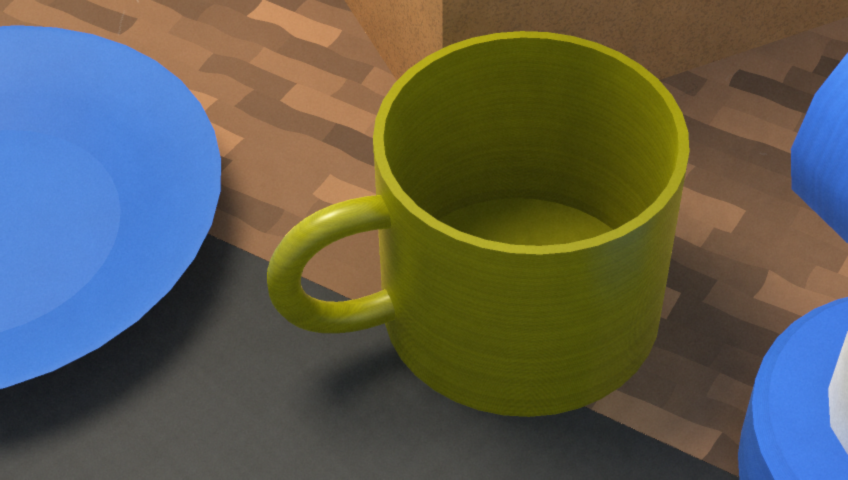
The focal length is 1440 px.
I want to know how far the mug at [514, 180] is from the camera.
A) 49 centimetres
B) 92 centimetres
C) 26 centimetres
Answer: A
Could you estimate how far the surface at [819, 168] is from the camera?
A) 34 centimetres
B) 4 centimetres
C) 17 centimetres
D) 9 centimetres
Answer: A
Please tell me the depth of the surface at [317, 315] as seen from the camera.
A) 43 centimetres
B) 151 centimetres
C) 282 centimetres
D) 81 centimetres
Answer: A
